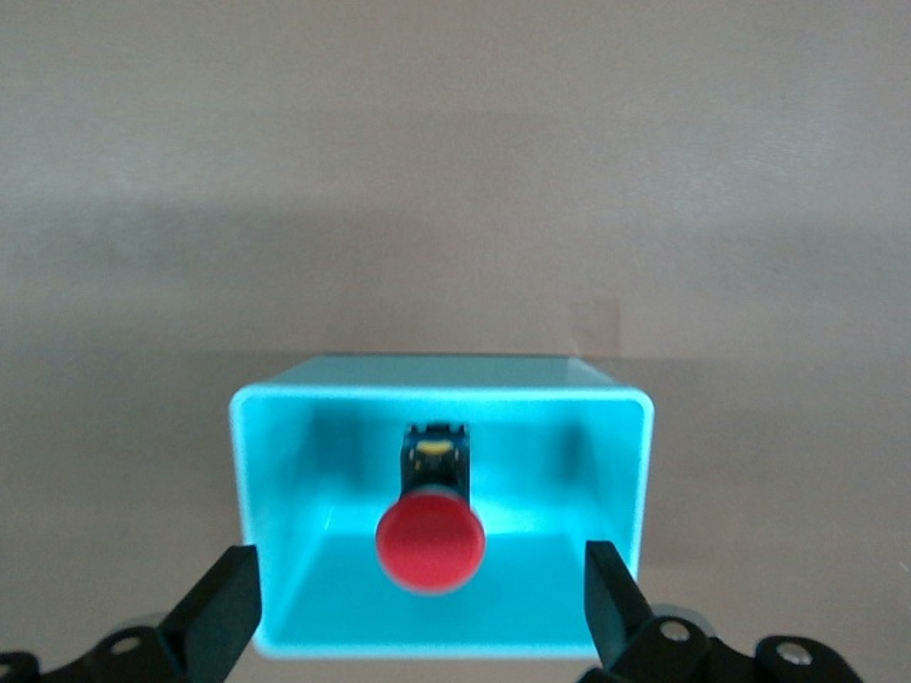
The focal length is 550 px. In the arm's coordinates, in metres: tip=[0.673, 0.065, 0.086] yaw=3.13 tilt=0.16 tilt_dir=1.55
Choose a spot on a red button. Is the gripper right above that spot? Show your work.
Red button: at (429, 534)
Where the gripper would land: (428, 524)
Offset right in the picture ≈ 0.000 m
Offset up in the picture ≈ -0.004 m
Picture right, in the arm's axes = (cos(yaw), sin(yaw)) = (cos(3.13), sin(3.13)) = (-1.000, 0.012)
Picture up, in the arm's axes = (-sin(yaw), cos(yaw)) = (-0.012, -1.000)
Move = offset right · picture right + offset up · picture up = 0.000 · (-1.000, 0.012) + (-0.004) · (-0.012, -1.000) = (0.000, 0.004) m
New position = tip + move = (0.673, 0.065) + (0.000, 0.004) = (0.673, 0.069) m
Length of the move = √(0.000² + 0.004²) = 0.004 m
Lined up (within 0.02 m)? 0.004 < 0.02, so yes
